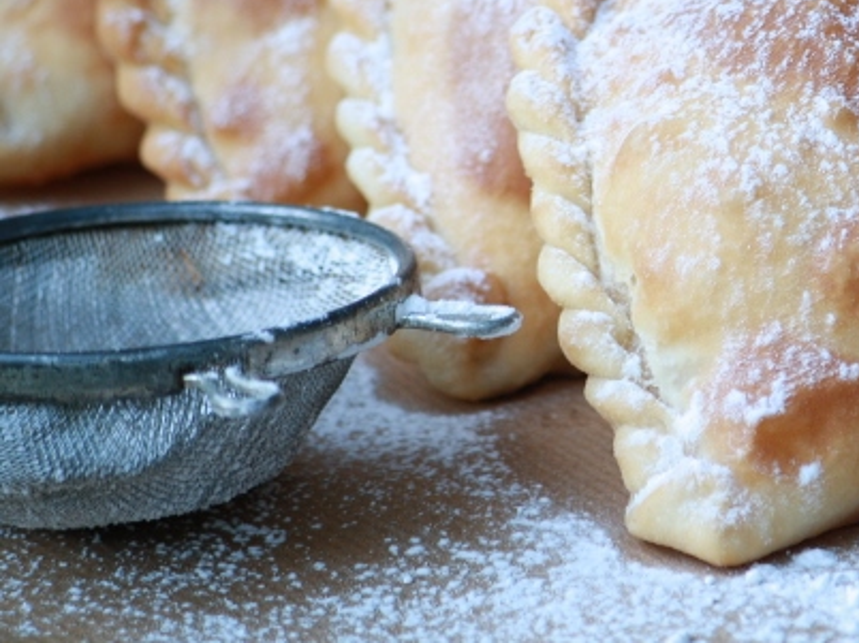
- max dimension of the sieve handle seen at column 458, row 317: 1.9 cm
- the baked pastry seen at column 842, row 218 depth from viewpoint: 39.0 cm
